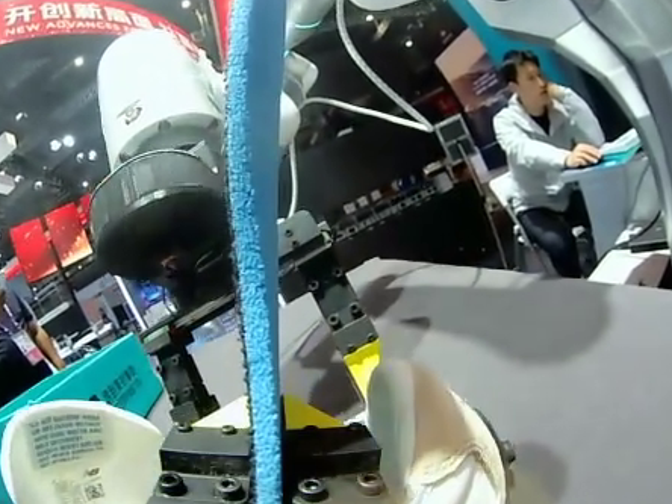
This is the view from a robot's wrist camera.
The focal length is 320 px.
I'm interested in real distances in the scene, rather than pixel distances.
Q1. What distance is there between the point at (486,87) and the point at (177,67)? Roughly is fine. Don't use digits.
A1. Five hundred ninety-nine centimetres.

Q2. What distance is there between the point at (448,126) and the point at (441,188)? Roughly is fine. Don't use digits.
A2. Sixty-one centimetres.

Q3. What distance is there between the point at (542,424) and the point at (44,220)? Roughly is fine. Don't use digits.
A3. Seven hundred four centimetres.

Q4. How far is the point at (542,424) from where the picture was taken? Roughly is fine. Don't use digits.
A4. Fifteen centimetres.

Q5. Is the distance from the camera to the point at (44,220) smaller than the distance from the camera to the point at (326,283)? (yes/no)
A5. No.

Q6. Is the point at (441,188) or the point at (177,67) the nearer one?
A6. The point at (177,67).

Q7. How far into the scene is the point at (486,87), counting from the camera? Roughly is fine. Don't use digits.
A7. Four hundred sixty-eight centimetres.

